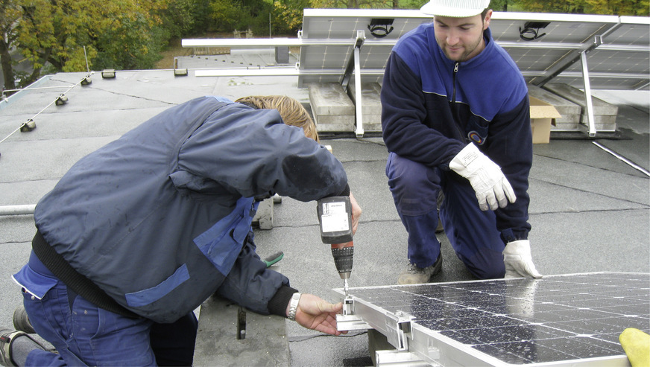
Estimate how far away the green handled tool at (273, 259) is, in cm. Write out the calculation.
Edges: (265, 263), (283, 253)
Real size across the line of sight ≈ 13.3 cm
Size in the image = √((283 − 265)² + (263 − 253)²) = 21 px
Focal length ≈ 490 px
Depth = focal length × real size / size in the image = 490 × 13.3 / 21 = 310.3 cm
